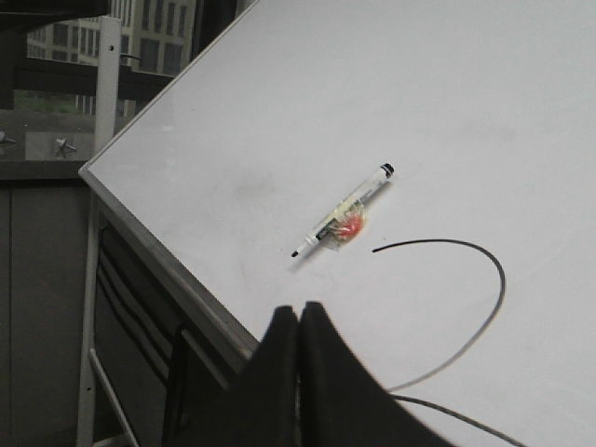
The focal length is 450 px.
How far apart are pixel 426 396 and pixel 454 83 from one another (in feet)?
1.107

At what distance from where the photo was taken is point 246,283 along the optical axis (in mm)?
499

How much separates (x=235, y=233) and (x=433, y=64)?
0.313 metres

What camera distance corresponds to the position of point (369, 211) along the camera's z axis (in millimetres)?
471

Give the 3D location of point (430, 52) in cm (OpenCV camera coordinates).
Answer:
(15.8, -19.8, 56.3)

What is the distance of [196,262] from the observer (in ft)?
1.846

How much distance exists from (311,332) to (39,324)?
1106mm

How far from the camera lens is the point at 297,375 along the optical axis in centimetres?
8.6

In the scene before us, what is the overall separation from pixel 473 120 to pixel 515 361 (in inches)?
9.71

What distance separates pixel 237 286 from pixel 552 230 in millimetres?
311

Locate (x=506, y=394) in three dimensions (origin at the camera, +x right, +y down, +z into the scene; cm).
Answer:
(14.0, 12.4, 31.5)

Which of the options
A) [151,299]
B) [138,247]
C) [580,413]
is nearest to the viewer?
[580,413]

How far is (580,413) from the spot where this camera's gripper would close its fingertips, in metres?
0.261

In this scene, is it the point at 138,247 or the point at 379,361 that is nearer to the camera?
the point at 379,361

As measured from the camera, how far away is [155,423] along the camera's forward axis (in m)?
0.747

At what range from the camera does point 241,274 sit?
0.511 metres

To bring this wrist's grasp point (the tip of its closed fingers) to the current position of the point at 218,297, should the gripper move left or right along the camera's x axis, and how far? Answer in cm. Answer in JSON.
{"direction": "left", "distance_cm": 9.3}

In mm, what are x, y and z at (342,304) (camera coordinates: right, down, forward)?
(37, 85, 423)

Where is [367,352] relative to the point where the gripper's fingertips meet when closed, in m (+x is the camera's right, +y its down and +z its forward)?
(0.054, 0.084, 0.267)

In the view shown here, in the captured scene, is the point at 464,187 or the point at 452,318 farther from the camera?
the point at 464,187

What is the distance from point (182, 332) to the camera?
2.144 feet

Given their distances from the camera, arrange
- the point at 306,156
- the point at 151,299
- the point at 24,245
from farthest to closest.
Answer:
the point at 24,245, the point at 151,299, the point at 306,156

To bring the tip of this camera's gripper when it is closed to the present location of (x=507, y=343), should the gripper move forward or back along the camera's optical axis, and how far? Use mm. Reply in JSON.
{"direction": "forward", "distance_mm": 216}

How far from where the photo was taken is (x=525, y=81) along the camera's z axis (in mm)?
460

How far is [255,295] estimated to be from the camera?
48.2cm

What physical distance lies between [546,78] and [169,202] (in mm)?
503

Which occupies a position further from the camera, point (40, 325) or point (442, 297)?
point (40, 325)
